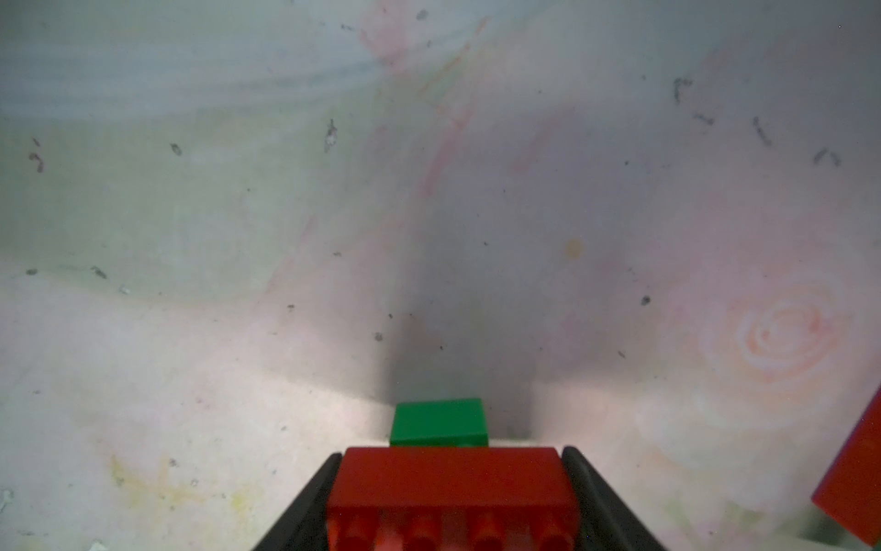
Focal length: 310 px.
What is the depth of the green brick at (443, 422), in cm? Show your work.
Real size: about 3.2 cm
Edge pixels: (393, 424), (486, 422)
Size in pixels = sqrt((486 - 393)^2 + (424 - 422)^2) = 93 px
Depth = focal length * real size / size in pixels = 310 * 3.2 / 93 = 10.7 cm
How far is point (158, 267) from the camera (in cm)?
10.4
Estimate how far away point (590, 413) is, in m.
0.119
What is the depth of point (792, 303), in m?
0.111
